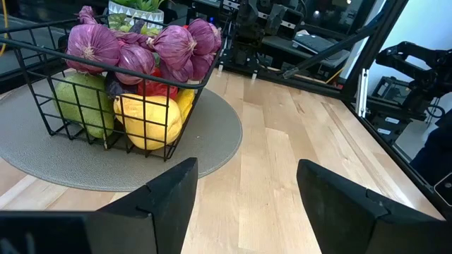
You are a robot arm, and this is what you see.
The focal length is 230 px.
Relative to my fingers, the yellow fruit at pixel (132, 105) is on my left.
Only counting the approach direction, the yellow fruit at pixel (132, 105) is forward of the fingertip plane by 177mm.
